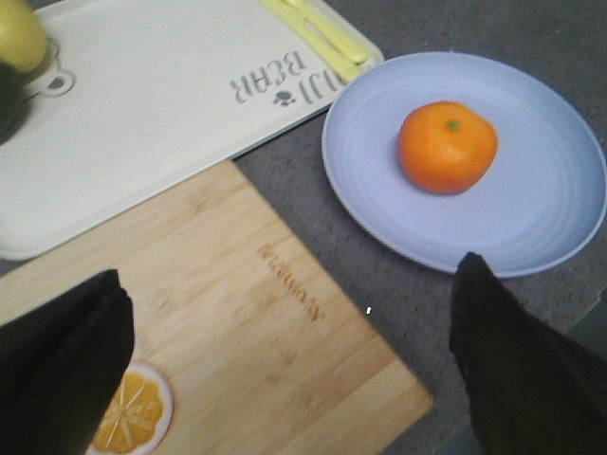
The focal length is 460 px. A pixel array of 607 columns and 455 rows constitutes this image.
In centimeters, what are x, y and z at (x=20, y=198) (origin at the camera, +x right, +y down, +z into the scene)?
(-22.2, -0.6, 36.7)

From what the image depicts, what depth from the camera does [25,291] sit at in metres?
0.315

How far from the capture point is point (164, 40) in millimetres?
467

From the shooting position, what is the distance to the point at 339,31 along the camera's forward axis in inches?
18.51

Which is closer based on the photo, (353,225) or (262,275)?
(262,275)

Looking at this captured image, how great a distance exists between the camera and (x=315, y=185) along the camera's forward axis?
15.26 inches

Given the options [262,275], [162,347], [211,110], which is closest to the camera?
[162,347]

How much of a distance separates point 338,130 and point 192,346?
0.208 m

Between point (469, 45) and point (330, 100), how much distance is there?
6.75 inches

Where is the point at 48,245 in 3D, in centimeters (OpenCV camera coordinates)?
(-18.3, 2.8, 33.7)

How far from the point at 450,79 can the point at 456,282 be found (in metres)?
0.371

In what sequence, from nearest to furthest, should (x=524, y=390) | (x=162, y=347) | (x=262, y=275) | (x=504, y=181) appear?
(x=524, y=390) → (x=162, y=347) → (x=262, y=275) → (x=504, y=181)

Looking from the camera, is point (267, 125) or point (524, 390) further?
point (267, 125)

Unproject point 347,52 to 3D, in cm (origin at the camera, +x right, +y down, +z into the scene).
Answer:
(4.2, -15.0, 45.6)

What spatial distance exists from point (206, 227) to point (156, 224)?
0.037m

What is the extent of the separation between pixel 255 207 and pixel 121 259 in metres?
0.102

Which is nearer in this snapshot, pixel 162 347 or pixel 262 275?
pixel 162 347

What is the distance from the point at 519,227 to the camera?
1.210 ft

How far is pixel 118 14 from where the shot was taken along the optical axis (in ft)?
1.588

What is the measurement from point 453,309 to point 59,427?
0.258ft

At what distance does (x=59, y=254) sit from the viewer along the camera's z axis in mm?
330

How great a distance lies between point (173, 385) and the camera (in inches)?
11.41

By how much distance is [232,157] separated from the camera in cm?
38.6
